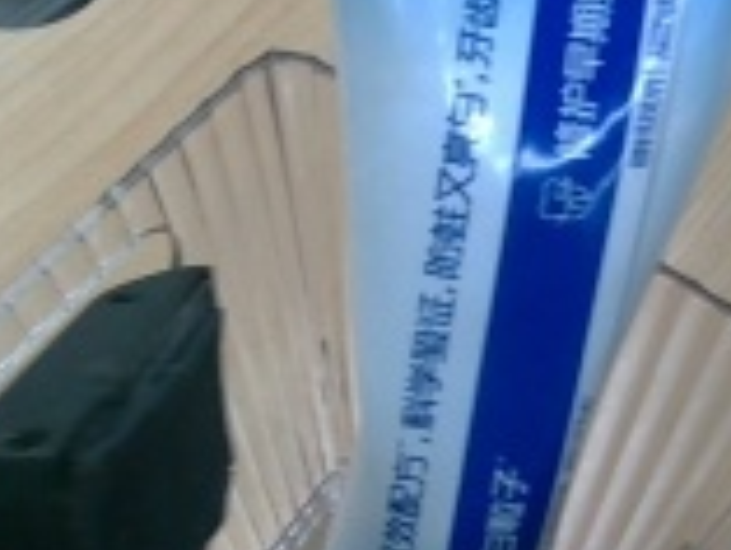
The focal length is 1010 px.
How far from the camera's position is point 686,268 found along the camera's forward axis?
262 mm

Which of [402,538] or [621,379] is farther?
[621,379]

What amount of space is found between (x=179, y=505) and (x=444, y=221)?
0.037m

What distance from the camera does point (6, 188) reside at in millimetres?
287

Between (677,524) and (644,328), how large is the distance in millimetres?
44

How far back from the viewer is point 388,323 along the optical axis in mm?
106

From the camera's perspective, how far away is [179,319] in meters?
0.094

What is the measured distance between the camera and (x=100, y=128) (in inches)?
11.77

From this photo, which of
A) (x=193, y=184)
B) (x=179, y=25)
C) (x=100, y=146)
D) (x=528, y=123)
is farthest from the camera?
(x=179, y=25)

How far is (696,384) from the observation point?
5.38 inches

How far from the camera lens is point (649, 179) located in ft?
0.330

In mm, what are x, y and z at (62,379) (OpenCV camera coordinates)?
(-24, 8, 83)

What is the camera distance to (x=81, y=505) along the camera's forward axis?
72 millimetres

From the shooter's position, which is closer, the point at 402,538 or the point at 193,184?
the point at 402,538

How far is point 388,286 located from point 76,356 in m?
0.032

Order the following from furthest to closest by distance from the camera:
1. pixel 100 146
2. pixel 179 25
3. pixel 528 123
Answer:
pixel 179 25, pixel 100 146, pixel 528 123

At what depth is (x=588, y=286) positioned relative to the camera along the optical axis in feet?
0.333

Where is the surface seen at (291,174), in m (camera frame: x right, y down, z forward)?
(-0.011, -0.015, 0.158)

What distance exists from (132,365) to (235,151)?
0.066 m

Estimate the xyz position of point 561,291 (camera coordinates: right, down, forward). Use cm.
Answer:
(2.0, 0.2, 10.2)

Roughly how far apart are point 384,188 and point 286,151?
5.3 cm

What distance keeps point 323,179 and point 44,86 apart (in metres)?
0.175

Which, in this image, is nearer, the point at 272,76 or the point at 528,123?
the point at 528,123
